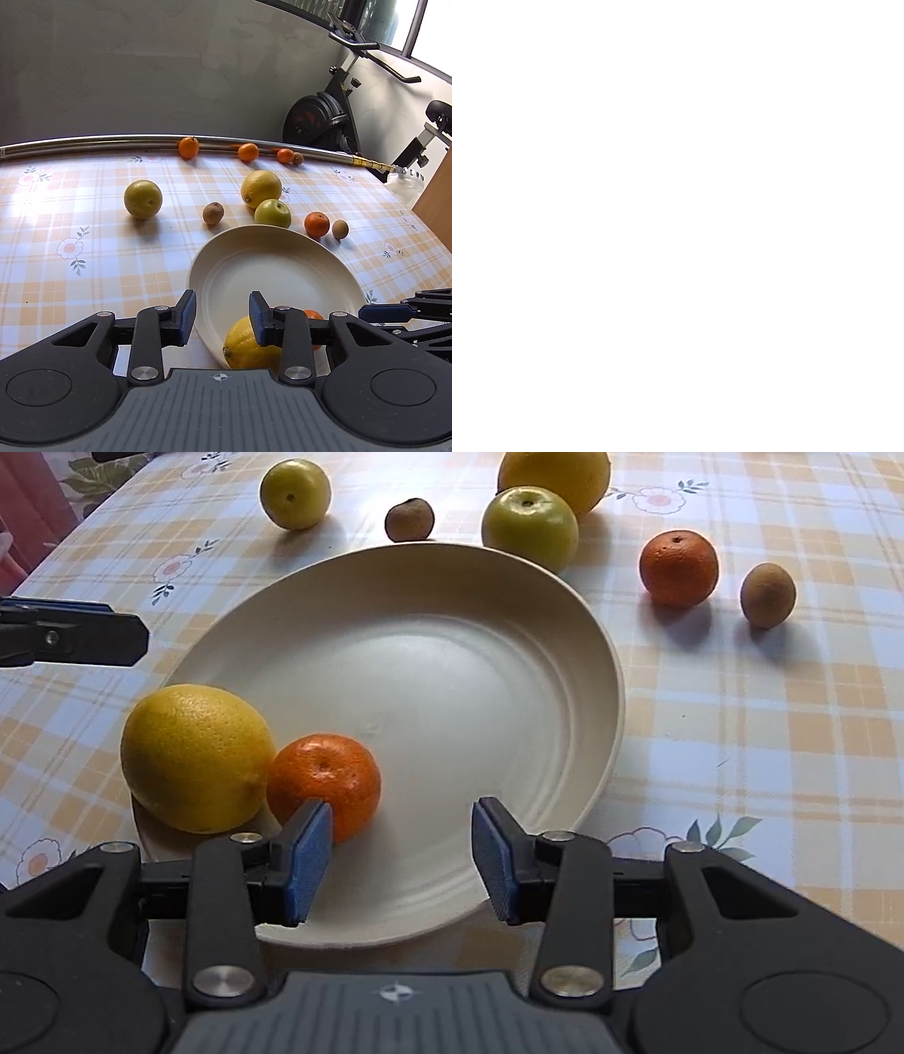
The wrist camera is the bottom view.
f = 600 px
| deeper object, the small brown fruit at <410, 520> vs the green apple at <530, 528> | small brown fruit |
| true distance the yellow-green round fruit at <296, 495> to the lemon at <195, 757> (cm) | 20.9 |
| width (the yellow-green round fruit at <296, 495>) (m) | 0.044 |
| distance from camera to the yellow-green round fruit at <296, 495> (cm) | 34.5 |
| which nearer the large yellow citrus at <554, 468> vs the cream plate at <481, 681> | cream plate |
